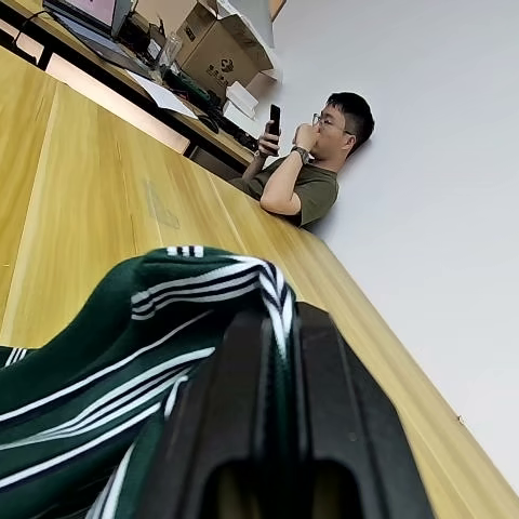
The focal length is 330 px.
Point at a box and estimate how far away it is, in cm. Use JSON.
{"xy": [222, 53], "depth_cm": 140.9}
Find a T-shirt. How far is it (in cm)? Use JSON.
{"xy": [315, 184], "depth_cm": 110.3}
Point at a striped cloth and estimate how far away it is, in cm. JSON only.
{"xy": [58, 454], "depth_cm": 11.8}
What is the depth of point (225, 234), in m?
0.66
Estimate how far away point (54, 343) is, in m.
0.13
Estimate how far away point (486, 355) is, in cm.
73.4
